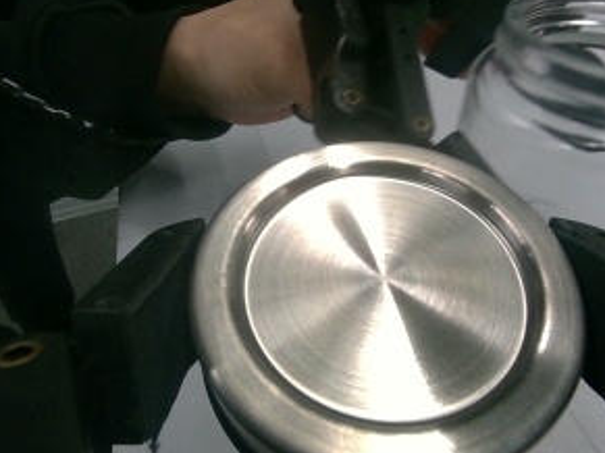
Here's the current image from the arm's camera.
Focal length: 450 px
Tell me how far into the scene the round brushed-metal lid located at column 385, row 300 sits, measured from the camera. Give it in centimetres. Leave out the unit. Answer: 7.3
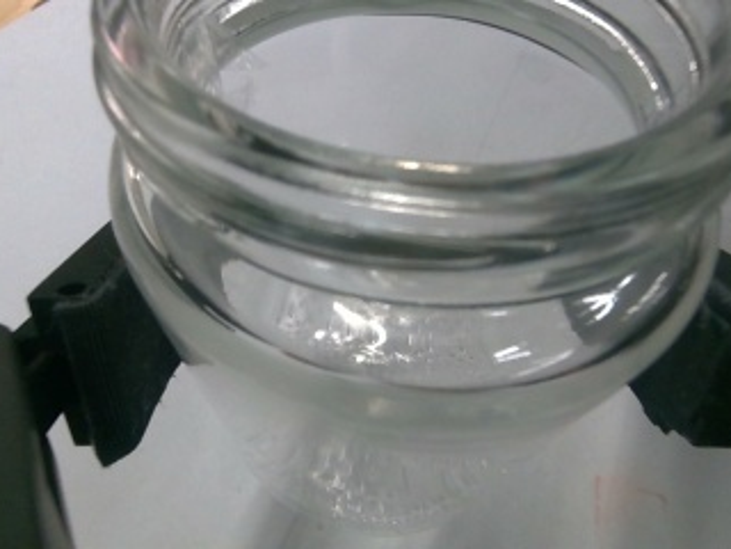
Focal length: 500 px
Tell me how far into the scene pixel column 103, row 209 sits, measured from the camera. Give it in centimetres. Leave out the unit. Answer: 22.6
